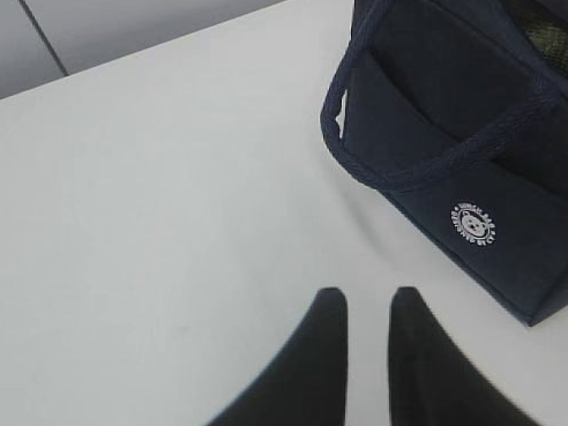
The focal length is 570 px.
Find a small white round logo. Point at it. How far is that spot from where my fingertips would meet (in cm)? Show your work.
Where the fingertips would meet: at (368, 328), depth ≈ 12.0 cm
Small white round logo: at (477, 225), depth ≈ 38.0 cm
Forward = object depth − fingertip depth = 38.0 − 12.0 = 26.0 cm
Right of the fingertips ≈ 7.7 cm
Down from the fingertips ≈ 0.0 cm
Distance = √(forward² + right² + down²) = √(26.0² + 7.7² + 0.0²) = 27.1 cm
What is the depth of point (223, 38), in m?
0.590
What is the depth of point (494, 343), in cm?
39.6
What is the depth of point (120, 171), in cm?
49.1
